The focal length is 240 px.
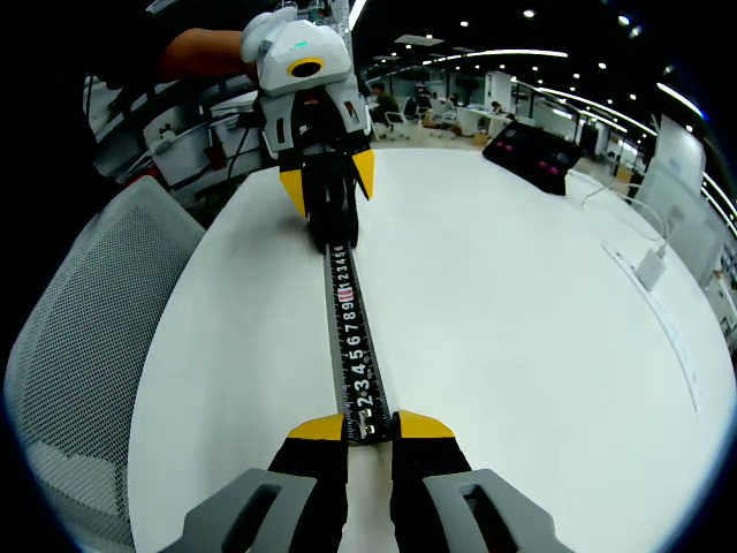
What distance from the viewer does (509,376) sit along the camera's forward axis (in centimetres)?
13.2

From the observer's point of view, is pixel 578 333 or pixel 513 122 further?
pixel 513 122

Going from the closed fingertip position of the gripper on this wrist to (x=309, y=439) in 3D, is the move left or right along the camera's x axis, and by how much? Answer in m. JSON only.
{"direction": "left", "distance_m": 0.026}

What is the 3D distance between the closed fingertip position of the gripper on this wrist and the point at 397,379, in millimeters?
21

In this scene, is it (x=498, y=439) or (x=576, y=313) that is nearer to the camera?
(x=498, y=439)

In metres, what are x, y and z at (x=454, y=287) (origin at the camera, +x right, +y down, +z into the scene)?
(0.066, -0.005, 0.186)

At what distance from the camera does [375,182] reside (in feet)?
1.099

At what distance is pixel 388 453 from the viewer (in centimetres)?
10.9

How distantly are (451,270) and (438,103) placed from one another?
5.005m

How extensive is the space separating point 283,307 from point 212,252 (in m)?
0.152

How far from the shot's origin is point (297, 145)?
0.189m

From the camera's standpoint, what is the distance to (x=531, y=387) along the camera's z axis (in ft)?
0.409

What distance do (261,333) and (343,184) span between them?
0.144 meters

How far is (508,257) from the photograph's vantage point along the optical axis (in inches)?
8.26

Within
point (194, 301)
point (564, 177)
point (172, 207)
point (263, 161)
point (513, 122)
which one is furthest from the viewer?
point (263, 161)

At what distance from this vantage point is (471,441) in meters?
0.109

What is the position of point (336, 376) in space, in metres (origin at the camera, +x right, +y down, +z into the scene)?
(-0.021, 0.050, 0.142)

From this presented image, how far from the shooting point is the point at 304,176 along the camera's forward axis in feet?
0.666

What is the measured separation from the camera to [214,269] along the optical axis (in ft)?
0.736

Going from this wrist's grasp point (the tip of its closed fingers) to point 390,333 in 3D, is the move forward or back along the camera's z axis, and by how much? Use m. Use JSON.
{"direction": "forward", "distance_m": 0.036}

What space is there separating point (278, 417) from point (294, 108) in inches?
9.83

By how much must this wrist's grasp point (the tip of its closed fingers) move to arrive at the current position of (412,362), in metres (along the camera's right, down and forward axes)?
(0.022, -0.020, 0.020)

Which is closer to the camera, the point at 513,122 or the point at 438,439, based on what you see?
the point at 438,439

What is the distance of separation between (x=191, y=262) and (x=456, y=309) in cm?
29.6

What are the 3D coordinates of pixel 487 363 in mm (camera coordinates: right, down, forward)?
(75, 45, 141)

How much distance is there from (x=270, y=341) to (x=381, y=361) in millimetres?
80

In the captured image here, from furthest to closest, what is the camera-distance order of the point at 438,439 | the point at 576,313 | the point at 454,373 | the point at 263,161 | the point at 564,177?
1. the point at 263,161
2. the point at 564,177
3. the point at 576,313
4. the point at 454,373
5. the point at 438,439
